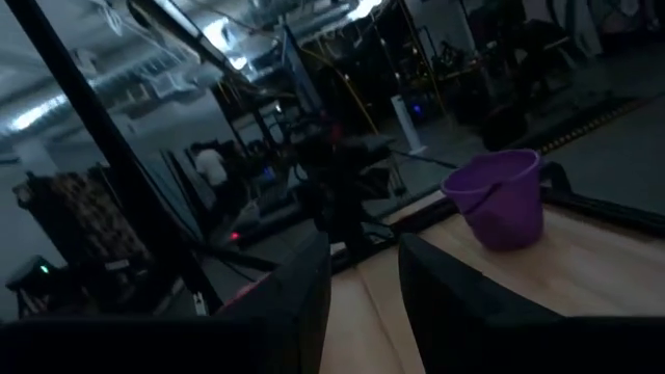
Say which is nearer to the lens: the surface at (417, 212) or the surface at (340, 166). the surface at (340, 166)
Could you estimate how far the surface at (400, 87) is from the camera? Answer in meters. 5.04m
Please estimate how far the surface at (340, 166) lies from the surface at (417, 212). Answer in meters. 0.31m
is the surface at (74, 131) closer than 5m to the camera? yes
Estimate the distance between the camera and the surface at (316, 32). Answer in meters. 4.86m
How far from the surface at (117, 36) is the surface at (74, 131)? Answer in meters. 1.20m
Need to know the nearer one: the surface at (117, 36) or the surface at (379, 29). the surface at (117, 36)
